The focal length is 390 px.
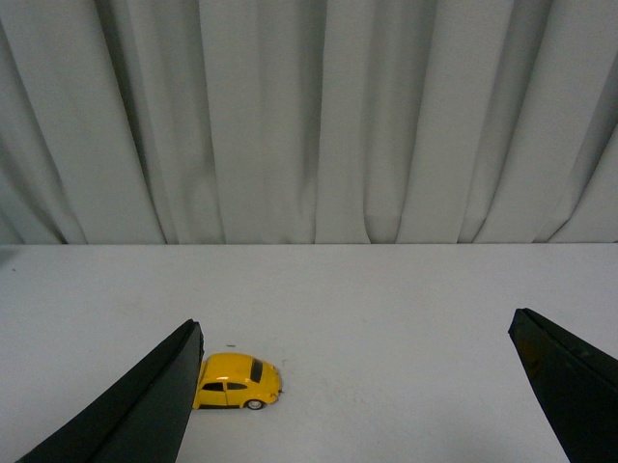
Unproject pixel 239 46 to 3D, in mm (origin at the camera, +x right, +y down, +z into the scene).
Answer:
(-72, -196, 395)

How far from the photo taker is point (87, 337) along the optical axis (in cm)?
41.9

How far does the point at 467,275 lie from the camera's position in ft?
1.653

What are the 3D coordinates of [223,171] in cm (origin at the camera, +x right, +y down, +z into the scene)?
(-10.8, -8.2, 48.5)

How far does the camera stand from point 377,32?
398 mm

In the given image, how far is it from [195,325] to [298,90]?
15.18 inches

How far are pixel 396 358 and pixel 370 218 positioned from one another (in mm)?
216

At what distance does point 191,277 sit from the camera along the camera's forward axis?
0.506 metres

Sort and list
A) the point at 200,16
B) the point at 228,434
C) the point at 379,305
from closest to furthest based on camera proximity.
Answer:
1. the point at 228,434
2. the point at 200,16
3. the point at 379,305

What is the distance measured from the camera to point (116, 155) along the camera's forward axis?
47.5 centimetres

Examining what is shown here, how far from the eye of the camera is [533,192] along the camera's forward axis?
0.502 m

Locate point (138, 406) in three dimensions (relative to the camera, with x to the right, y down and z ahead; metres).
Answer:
(-0.031, 0.031, 0.070)

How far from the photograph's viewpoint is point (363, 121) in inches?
17.68

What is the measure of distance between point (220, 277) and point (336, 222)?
0.571 feet

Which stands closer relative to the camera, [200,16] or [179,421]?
[179,421]

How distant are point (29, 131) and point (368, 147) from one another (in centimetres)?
41.2

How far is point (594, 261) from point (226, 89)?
532 mm

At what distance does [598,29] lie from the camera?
0.386 m

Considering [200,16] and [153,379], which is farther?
[200,16]

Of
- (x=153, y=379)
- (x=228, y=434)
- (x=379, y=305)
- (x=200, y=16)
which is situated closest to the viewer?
(x=153, y=379)

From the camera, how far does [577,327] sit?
0.424 m

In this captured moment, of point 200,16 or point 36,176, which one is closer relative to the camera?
point 200,16

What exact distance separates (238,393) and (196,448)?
0.051 metres
